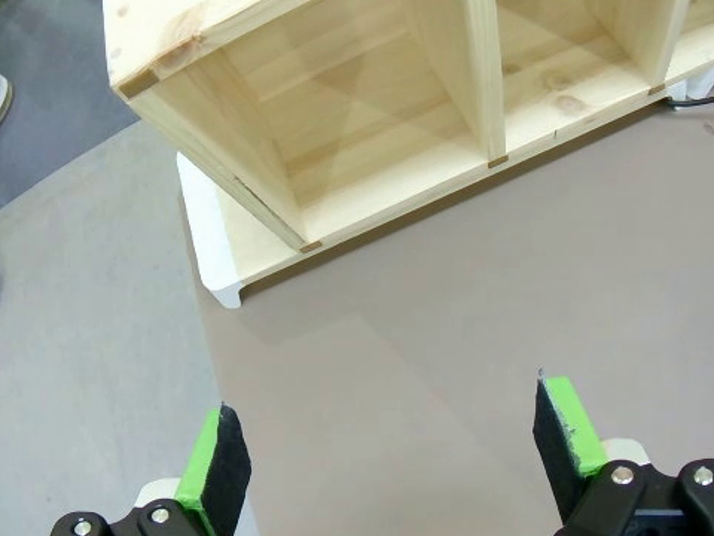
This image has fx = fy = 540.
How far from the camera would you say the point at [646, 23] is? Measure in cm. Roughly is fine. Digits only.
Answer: 40
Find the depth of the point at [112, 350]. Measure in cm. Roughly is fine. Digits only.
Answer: 150
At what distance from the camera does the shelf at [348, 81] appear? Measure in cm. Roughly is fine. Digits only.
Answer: 54
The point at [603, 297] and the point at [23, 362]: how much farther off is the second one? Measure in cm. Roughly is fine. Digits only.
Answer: 111
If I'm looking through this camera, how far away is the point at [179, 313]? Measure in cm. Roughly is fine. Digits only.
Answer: 148
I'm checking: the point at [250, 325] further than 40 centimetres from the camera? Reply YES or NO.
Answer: YES
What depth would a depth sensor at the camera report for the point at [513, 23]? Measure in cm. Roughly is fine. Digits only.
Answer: 50
